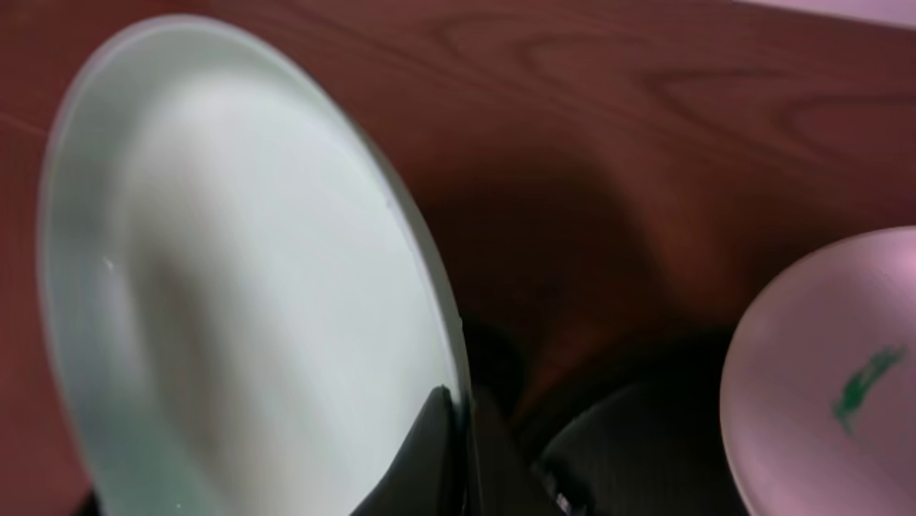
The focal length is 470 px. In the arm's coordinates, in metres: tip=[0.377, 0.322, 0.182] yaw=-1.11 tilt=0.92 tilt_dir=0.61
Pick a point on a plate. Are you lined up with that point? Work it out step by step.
Plate: at (252, 323)
Spot straight below the gripper: (517, 471)
Gap right in the picture ≈ -0.074 m
Gap up in the picture ≈ 0.037 m
Picture right, in the arm's axes = (cos(yaw), sin(yaw)) = (cos(-1.11), sin(-1.11)) = (0.445, -0.896)
Picture up, in the arm's axes = (-sin(yaw), cos(yaw)) = (0.896, 0.445)
Move = gap right × picture right + gap up × picture up = -0.074 × (0.445, -0.896) + 0.037 × (0.896, 0.445) = (0.000, 0.083) m
Target = tip + move = (0.377, 0.322) + (0.000, 0.083) = (0.377, 0.405) m
Distance to move = √(0.000² + 0.083²) = 0.083 m
Lined up (within 0.02 m)? 0.083 ≥ 0.02, so no
